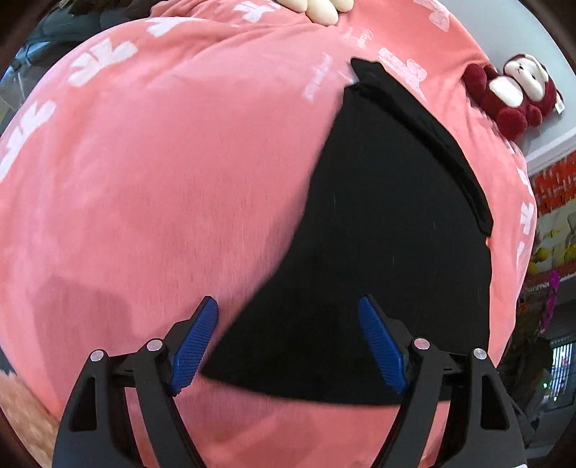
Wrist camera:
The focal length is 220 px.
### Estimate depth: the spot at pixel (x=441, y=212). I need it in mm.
212mm.

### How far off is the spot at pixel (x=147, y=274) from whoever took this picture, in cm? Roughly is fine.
11cm.

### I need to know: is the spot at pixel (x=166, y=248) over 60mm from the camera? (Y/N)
Y.

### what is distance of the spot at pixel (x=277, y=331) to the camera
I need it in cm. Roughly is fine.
12cm.

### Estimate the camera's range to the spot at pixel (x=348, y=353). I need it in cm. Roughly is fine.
13cm.

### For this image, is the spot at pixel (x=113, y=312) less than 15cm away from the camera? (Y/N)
Y.

